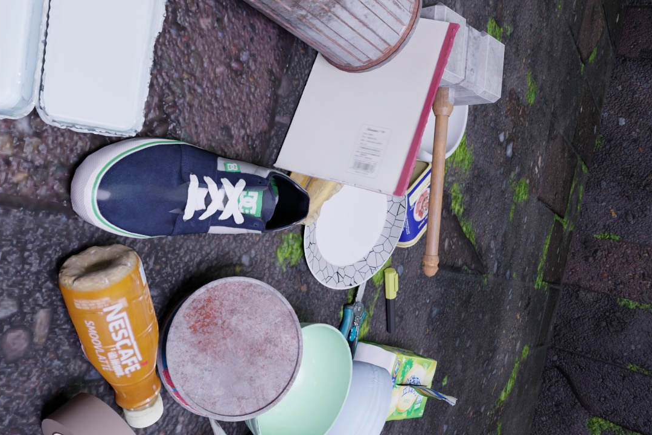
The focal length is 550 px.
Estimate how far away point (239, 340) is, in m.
0.505
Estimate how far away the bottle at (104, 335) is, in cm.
45.4
